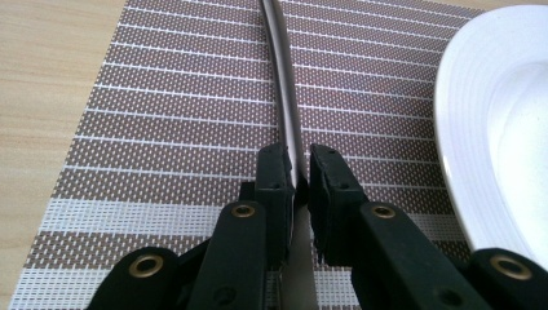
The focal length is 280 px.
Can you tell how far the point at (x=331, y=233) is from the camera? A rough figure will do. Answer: 8 centimetres
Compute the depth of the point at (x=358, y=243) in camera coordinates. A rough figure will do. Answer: 7 centimetres
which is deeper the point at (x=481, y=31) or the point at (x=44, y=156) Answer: the point at (x=481, y=31)
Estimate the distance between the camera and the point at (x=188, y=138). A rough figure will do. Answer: 12 centimetres
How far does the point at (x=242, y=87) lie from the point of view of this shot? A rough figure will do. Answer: 13 centimetres
